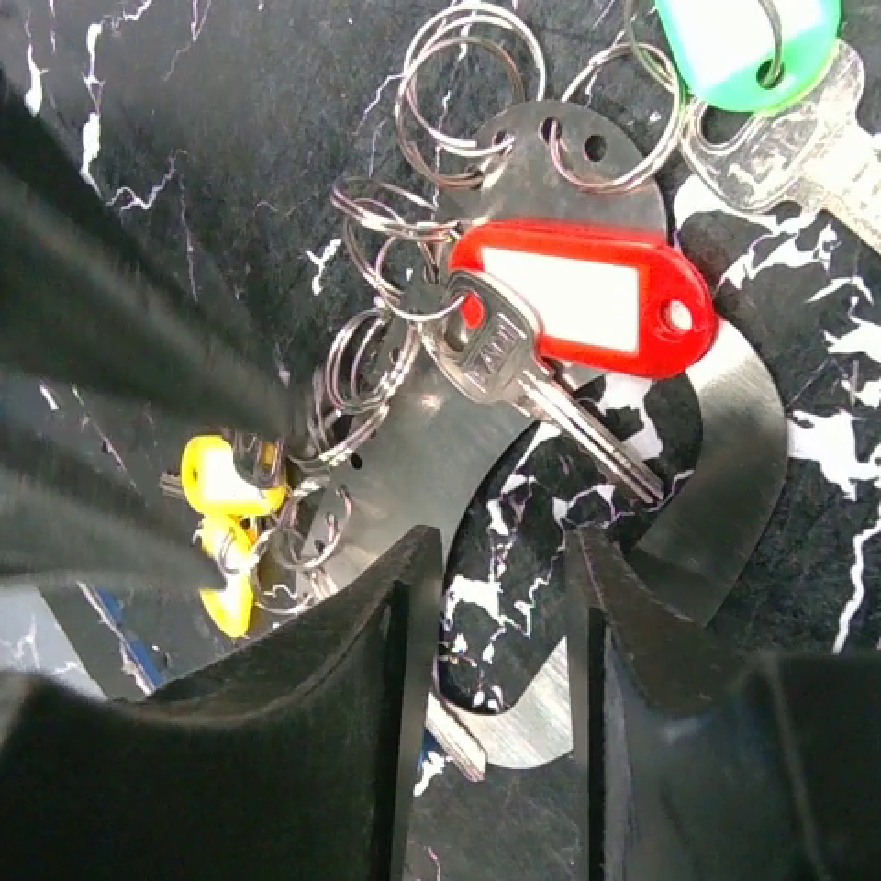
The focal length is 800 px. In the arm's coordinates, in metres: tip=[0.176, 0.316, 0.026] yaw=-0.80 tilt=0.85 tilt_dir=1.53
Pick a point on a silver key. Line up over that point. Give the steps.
Silver key: pixel (801, 155)
Going straight down, the gripper lands at: (539, 522)
Gap right in the image ≈ 0.048 m
Gap up in the image ≈ 0.066 m
Image right, in the arm's axes = (cos(yaw), sin(yaw)) = (cos(-0.80), sin(-0.80)) = (0.697, -0.717)
Image up, in the arm's axes = (-sin(yaw), cos(yaw)) = (0.717, 0.697)
Move = gap right × image right + gap up × image up = 0.048 × (0.697, -0.717) + 0.066 × (0.717, 0.697) = (0.081, 0.012) m
Target = tip + move = (0.176, 0.316) + (0.081, 0.012) = (0.257, 0.328) m
Distance to move = √(0.081² + 0.012²) = 0.082 m
Lined up before moving (within 0.02 m)? 0.082 ≥ 0.02, so no
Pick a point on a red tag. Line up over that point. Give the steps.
Red tag: pixel (617, 294)
Going straight down, the gripper lands at: (539, 522)
Gap right in the image ≈ 0.023 m
Gap up in the image ≈ 0.046 m
Image right, in the arm's axes = (cos(yaw), sin(yaw)) = (cos(-0.80), sin(-0.80)) = (0.697, -0.717)
Image up, in the arm's axes = (-sin(yaw), cos(yaw)) = (0.717, 0.697)
Move = gap right × image right + gap up × image up = 0.023 × (0.697, -0.717) + 0.046 × (0.717, 0.697) = (0.049, 0.016) m
Target = tip + move = (0.176, 0.316) + (0.049, 0.016) = (0.225, 0.332) m
Distance to move = √(0.049² + 0.016²) = 0.052 m
Lined up before moving (within 0.02 m)? 0.052 ≥ 0.02, so no
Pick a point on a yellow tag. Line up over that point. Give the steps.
Yellow tag: pixel (223, 496)
Going straight down, the gripper lands at: (539, 522)
Gap right in the image ≈ -0.103 m
Gap up in the image ≈ -0.016 m (measured in the arm's xy plane; from this camera angle, the point appears above the landing spot)
Image right, in the arm's axes = (cos(yaw), sin(yaw)) = (cos(-0.80), sin(-0.80)) = (0.697, -0.717)
Image up, in the arm's axes = (-sin(yaw), cos(yaw)) = (0.717, 0.697)
Move = gap right × image right + gap up × image up = -0.103 × (0.697, -0.717) + (-0.016) × (0.717, 0.697) = (-0.083, 0.063) m
Target = tip + move = (0.176, 0.316) + (-0.083, 0.063) = (0.093, 0.379) m
Distance to move = √((-0.083)² + 0.063²) = 0.104 m
Lined up before moving (within 0.02 m)? 0.104 ≥ 0.02, so no
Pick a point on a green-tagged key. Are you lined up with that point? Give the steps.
Green-tagged key: pixel (725, 46)
Going straight down, the gripper lands at: (539, 522)
Gap right in the image ≈ 0.039 m
Gap up in the image ≈ 0.080 m
Image right, in the arm's axes = (cos(yaw), sin(yaw)) = (cos(-0.80), sin(-0.80)) = (0.697, -0.717)
Image up, in the arm's axes = (-sin(yaw), cos(yaw)) = (0.717, 0.697)
Move = gap right × image right + gap up × image up = 0.039 × (0.697, -0.717) + 0.080 × (0.717, 0.697) = (0.085, 0.028) m
Target = tip + move = (0.176, 0.316) + (0.085, 0.028) = (0.261, 0.344) m
Distance to move = √(0.085² + 0.028²) = 0.089 m
Lined up (within 0.02 m)? 0.089 ≥ 0.02, so no
